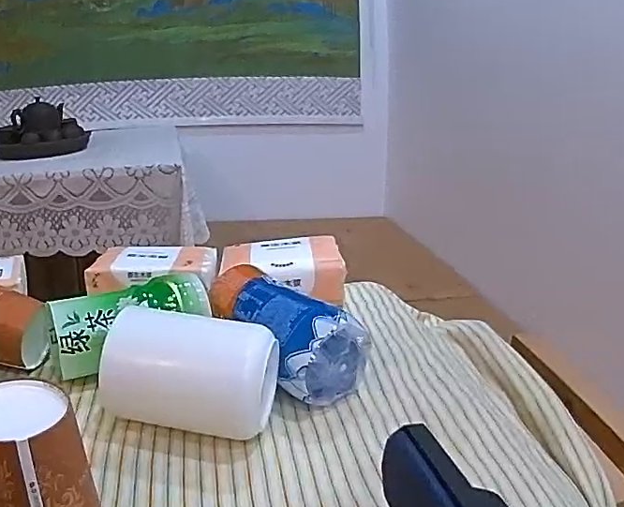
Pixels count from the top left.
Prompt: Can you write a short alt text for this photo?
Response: Bottles, paper cups, a white container and tissue packs sit on a striped cloth, with a teapot on a lace-covered table behind.

Prompt: Estimate how far from the lens point x=230, y=7 is. [m]
Response: 1.71 meters

Prompt: From where this photo was taken, how far away is point x=472, y=67? [m]
Response: 1.38 meters

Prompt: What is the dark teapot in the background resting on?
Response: a dark tray on a table with a white lace cloth

Prompt: I'd like to know the distance between the orange paper cup near x=32, y=483 and point x=230, y=7. [m]
Response: 1.74 meters

Prompt: i need the depth for the orange paper cup near x=32, y=483
[m]
Response: 0.20 meters

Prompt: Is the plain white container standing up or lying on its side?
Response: lying on its side

